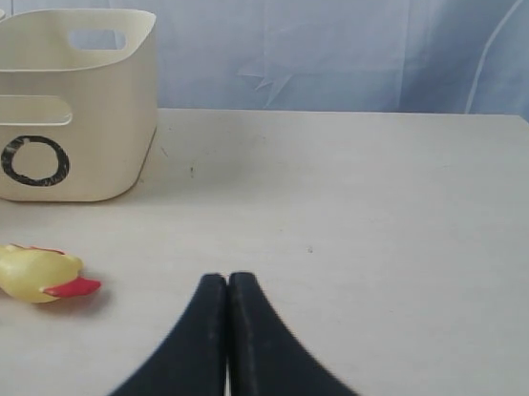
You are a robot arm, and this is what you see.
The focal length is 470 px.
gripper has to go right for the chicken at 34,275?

No.

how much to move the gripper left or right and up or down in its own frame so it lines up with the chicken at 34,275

13.9 centimetres to the left / 11.5 centimetres down.

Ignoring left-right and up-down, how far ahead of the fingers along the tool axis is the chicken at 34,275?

Approximately 20.3 centimetres.

